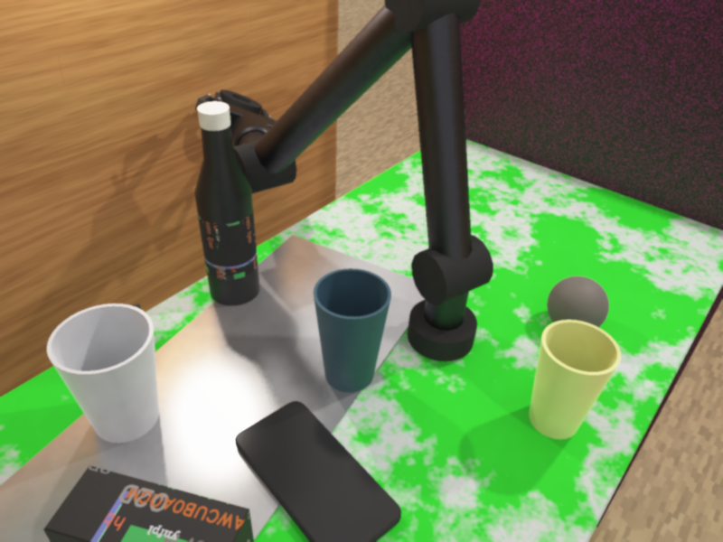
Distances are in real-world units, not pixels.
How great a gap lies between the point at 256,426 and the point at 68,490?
0.164 m

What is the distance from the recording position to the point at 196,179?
104.9 centimetres

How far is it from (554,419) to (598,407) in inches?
3.13

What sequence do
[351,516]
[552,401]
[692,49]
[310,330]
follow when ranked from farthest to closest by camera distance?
[692,49]
[310,330]
[552,401]
[351,516]

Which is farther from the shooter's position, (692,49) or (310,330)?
(692,49)

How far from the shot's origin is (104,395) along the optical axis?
0.491 metres

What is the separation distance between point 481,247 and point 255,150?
10.75 inches

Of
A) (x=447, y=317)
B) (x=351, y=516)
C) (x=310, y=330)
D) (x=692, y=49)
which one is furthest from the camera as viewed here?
(x=692, y=49)

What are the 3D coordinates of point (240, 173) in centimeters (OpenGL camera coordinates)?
(-12.6, 10.1, -62.0)

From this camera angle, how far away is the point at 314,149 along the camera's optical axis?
1275 mm

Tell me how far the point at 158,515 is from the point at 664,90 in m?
0.840

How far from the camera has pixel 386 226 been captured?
2.777 feet

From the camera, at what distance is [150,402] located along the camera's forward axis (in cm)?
53.7

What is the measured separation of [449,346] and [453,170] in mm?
189

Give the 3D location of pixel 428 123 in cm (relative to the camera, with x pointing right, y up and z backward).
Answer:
(6.0, 13.2, -53.2)

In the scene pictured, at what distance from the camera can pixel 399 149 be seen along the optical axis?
2.778 m

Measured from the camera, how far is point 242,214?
632 millimetres

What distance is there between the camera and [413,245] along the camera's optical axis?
812mm

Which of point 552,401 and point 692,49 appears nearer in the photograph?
point 552,401

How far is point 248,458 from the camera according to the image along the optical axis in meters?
0.528

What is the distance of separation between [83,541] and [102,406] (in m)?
0.226

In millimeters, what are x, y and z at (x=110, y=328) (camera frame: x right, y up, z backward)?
(-230, -53, -544)
